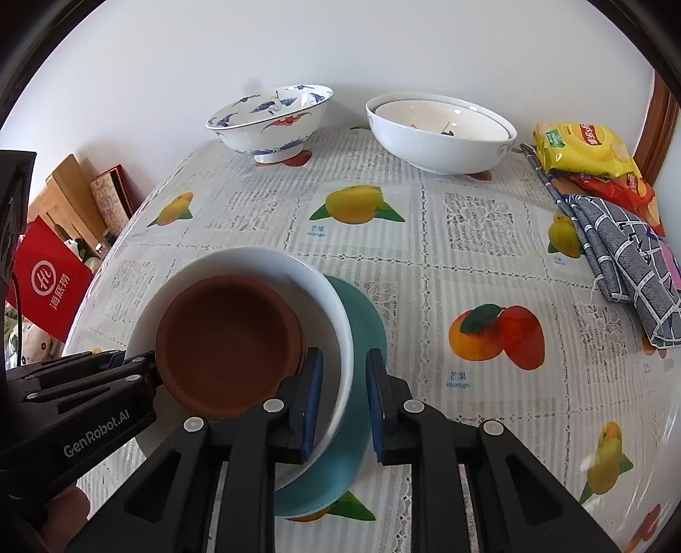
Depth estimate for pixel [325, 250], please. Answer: About 8.9 inches.
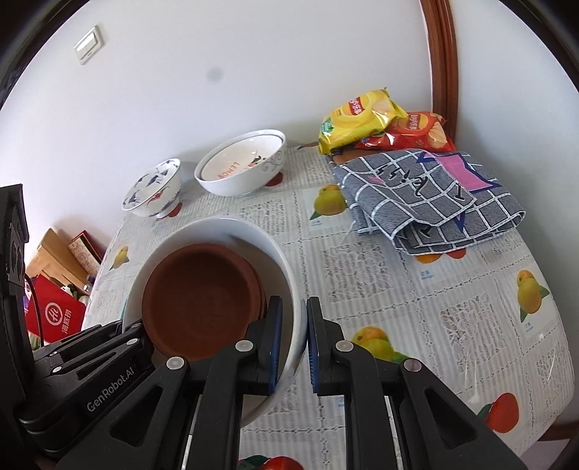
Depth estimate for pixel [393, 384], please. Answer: About 2.4 inches.
